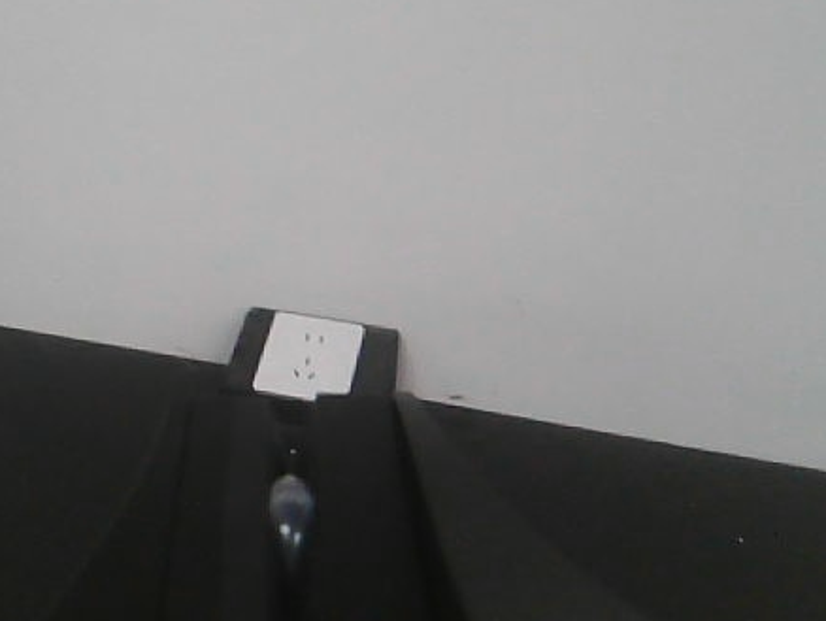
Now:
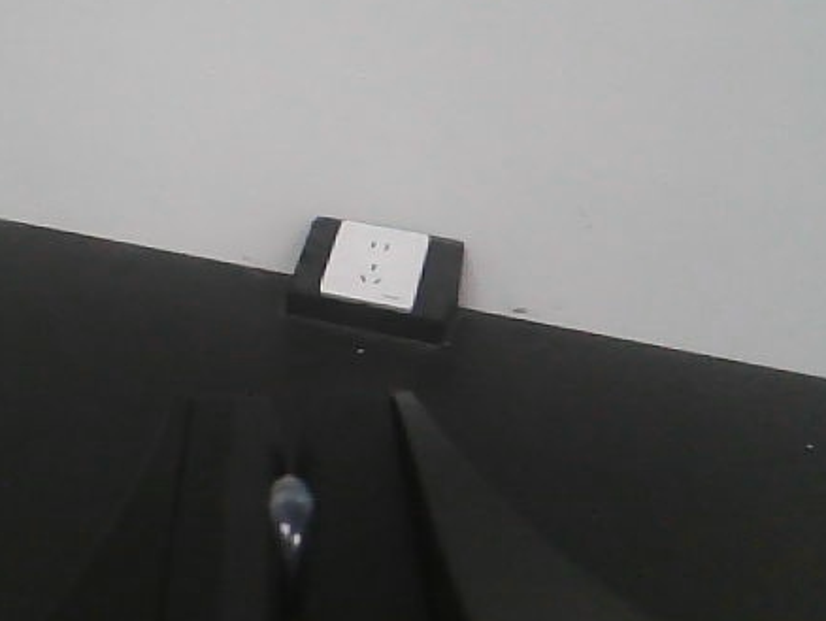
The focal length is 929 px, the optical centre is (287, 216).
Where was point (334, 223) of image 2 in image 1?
[268, 314]
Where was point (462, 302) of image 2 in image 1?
[400, 388]
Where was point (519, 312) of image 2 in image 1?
[456, 399]
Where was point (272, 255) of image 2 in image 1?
[206, 347]
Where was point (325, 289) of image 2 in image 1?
[258, 386]
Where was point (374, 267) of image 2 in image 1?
[308, 361]
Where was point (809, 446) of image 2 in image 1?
[742, 540]
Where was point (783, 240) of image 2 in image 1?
[710, 326]
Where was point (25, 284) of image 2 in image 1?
out of view
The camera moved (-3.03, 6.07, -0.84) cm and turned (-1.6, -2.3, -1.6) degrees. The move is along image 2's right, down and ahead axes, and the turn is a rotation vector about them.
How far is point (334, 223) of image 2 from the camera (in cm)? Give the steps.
In image 1: (268, 314)
Lens distortion: small
With the camera's turn undone = (268, 314) rotated by (1.6, 2.3, 1.6) degrees = (303, 288)
Disparity in y = 288 - 223 = 65 px
Pixels from centre = 288 - 216 = 72 px
Depth = (focal length · move down - pixels from centre · move ahead) / disparity = (929 · 6.07 - 72 · (-0.84)) / 65 = (5639.03 - (-60.48)) / 65 = 5699.51 / 65 = 87.7 cm
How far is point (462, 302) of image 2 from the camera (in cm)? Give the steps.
In image 1: (400, 388)
Lens distortion: small
With the camera's turn undone = (400, 388) rotated by (1.6, 2.3, 1.6) degrees = (433, 366)
Disparity in y = 366 - 302 = 64 px
Pixels from centre = 366 - 216 = 150 px
Depth = (focal length · move down - pixels from centre · move ahead) / disparity = (929 · 6.07 - 150 · (-0.84)) / 64 = (5639.03 - (-126)) / 64 = 5765.03 / 64 = 90.1 cm
